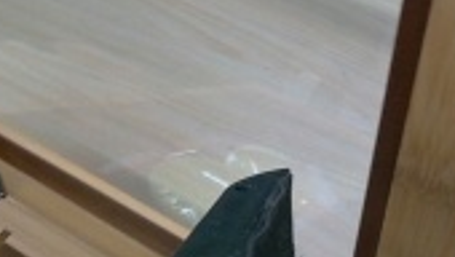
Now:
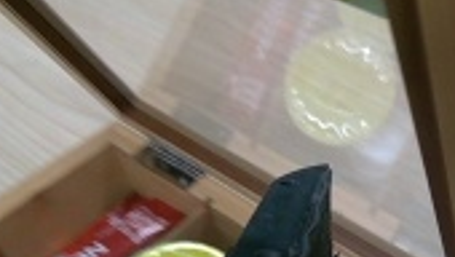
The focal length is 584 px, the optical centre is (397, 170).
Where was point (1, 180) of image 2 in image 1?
out of view
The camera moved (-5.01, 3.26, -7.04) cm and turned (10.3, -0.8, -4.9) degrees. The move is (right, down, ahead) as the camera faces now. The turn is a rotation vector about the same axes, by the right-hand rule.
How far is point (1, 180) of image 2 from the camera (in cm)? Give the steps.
Match in image 1: out of view, so can't triangulate
Depth by eye ≈ 36.8 cm
